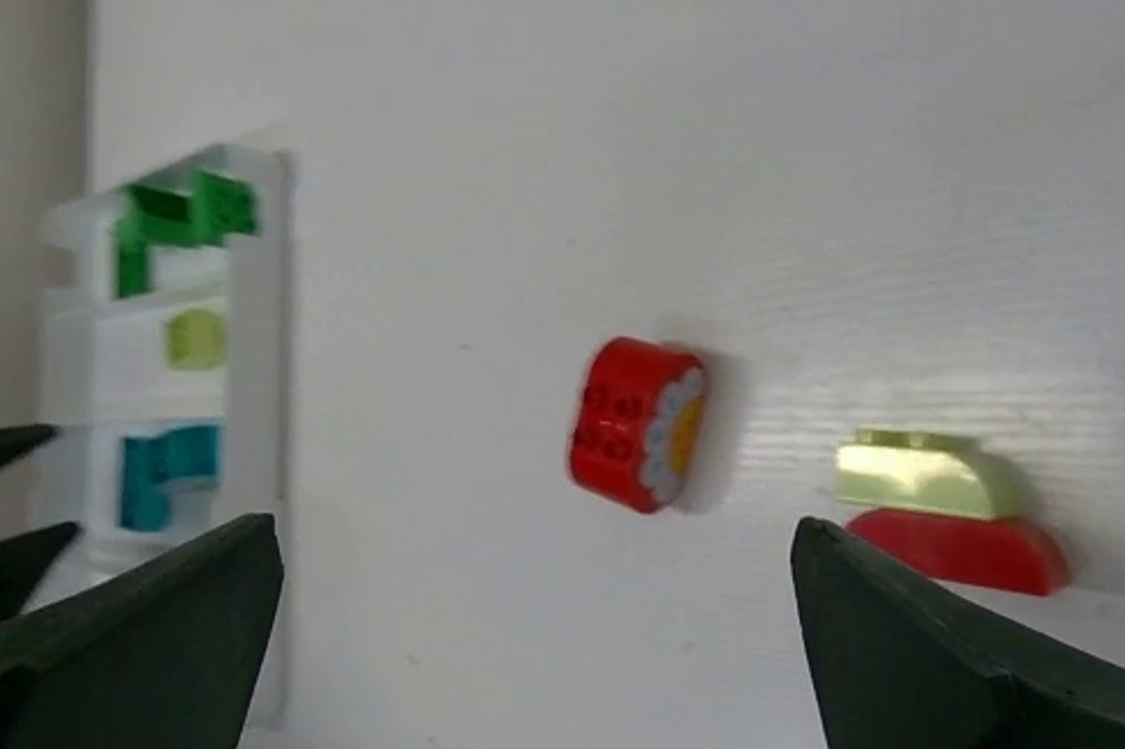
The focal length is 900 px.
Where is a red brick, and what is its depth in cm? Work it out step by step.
Pixel: (635, 422)
Endpoints: (620, 503), (656, 344)
Size in the image = sqrt((656 - 620)^2 + (503 - 344)^2) = 163 px
Physical size: about 6.0 cm
Depth = focal length * physical size / size in the image = 900 * 6.0 / 163 = 33.1 cm
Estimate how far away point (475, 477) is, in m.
0.428
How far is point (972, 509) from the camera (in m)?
0.256
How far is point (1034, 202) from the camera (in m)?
0.276
